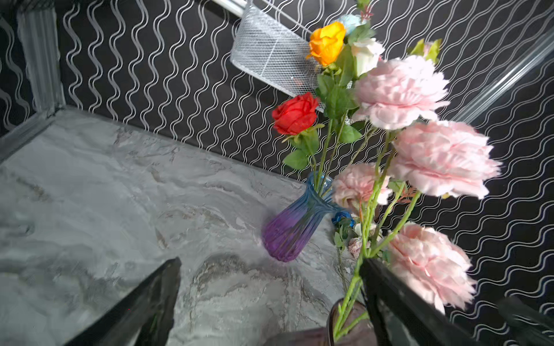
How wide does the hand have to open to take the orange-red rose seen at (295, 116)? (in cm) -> Just about 5.2 cm.
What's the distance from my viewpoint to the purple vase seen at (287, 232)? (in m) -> Approximately 0.456 m.
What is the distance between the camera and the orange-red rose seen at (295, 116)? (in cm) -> The depth is 30.1 cm.
